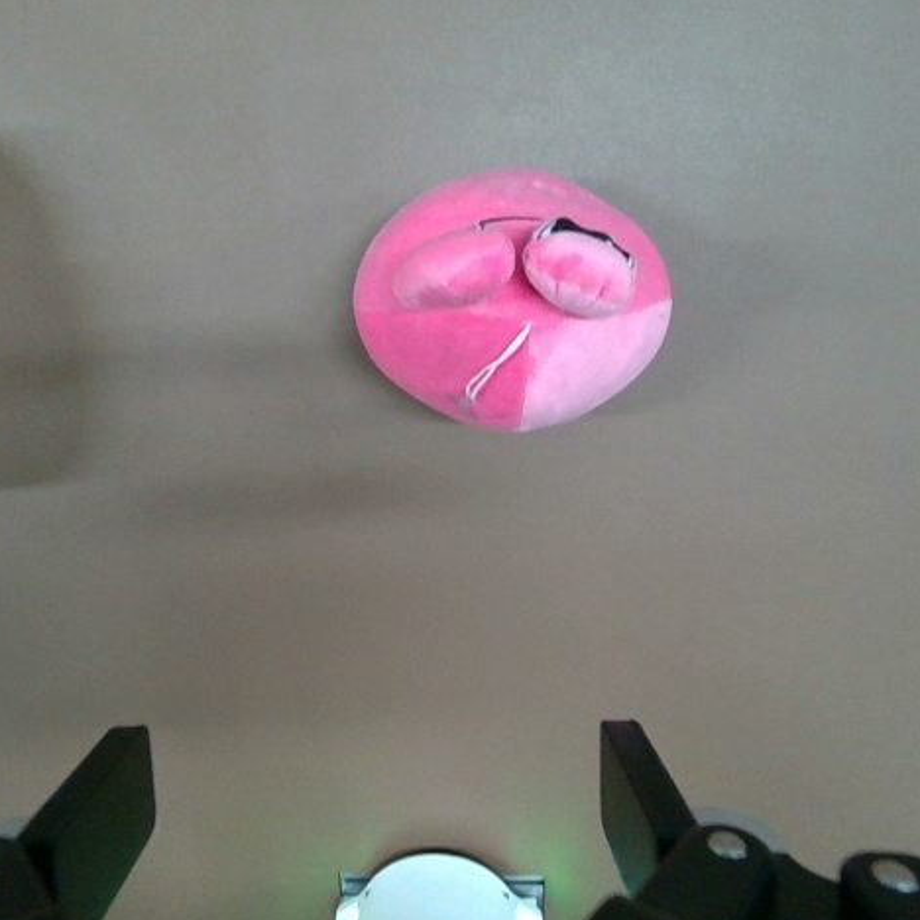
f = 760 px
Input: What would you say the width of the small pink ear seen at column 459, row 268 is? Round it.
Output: approximately 0.03 meters
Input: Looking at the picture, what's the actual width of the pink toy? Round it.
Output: approximately 0.17 meters
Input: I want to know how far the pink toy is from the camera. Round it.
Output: approximately 0.38 meters
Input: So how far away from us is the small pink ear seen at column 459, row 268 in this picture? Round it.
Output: approximately 0.34 meters
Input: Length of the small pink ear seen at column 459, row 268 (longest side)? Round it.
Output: approximately 0.06 meters
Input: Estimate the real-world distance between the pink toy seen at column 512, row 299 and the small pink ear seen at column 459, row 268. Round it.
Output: approximately 0.05 meters
